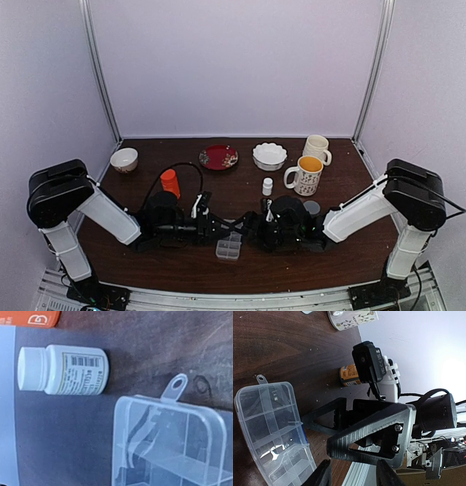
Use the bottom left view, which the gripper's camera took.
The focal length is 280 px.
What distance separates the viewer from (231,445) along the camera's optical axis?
0.094 metres

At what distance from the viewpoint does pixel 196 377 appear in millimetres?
120

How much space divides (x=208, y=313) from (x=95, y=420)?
12.5 cm

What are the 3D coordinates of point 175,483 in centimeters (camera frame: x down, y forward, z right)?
(4.2, 13.0, 2.9)

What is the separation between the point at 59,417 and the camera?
0.950 ft

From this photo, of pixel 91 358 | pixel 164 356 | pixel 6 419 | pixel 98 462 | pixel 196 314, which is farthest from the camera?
pixel 6 419

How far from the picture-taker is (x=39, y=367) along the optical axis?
0.168 meters

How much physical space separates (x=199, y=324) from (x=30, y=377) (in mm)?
106

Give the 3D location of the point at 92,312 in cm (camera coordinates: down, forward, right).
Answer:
(-7.1, 21.9, -2.0)

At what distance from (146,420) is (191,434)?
25 millimetres

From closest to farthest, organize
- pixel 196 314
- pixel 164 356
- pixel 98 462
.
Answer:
pixel 196 314 → pixel 164 356 → pixel 98 462

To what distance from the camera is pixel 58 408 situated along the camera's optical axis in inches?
11.51

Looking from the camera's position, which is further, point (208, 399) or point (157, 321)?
point (157, 321)

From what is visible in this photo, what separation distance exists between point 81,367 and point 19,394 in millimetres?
374

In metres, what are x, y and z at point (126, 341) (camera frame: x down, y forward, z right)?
(-0.036, 0.172, 0.006)

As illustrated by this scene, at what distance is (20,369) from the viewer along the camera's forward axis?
0.174m

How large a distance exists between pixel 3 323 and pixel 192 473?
25.3 cm

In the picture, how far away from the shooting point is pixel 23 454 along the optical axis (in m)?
0.503

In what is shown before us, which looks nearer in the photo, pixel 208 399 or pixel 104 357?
pixel 208 399

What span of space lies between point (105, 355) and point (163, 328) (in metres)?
0.061

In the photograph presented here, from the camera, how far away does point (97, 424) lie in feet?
0.685

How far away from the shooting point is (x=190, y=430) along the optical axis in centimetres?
12.1

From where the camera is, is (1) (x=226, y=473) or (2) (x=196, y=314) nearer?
(1) (x=226, y=473)
